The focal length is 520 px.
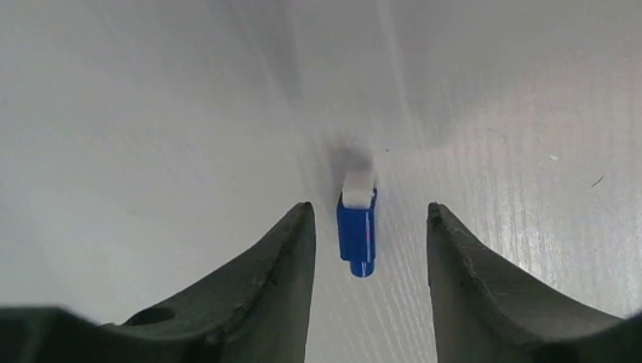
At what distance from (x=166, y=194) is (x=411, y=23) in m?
0.109

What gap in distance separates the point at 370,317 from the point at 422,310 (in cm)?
2.2

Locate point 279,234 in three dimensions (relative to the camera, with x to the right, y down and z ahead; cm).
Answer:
(-0.9, 1.2, 11.9)

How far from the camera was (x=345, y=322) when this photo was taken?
0.727ft

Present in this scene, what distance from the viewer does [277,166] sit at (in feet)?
0.574

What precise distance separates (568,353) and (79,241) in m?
0.212

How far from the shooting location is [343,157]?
16.7cm

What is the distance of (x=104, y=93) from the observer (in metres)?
0.170

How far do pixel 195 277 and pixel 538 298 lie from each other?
16.7 centimetres

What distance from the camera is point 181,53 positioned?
0.155 meters

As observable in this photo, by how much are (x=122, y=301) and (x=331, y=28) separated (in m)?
0.164

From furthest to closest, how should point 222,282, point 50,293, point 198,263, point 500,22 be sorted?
1. point 50,293
2. point 198,263
3. point 500,22
4. point 222,282

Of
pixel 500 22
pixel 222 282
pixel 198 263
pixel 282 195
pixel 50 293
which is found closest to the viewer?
pixel 222 282

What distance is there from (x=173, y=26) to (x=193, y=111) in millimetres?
28

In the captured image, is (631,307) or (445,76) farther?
(631,307)

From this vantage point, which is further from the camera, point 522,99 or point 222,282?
point 522,99

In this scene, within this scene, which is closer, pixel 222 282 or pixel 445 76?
pixel 222 282

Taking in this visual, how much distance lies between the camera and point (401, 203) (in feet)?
0.573

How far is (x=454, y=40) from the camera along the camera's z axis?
0.135m

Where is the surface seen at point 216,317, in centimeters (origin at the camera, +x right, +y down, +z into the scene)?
(-1.4, 1.8, 7.3)

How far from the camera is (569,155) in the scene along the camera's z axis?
0.150 m

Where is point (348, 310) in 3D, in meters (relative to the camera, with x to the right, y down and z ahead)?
(0.012, 0.052, 0.216)

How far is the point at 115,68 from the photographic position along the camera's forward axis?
0.535 feet
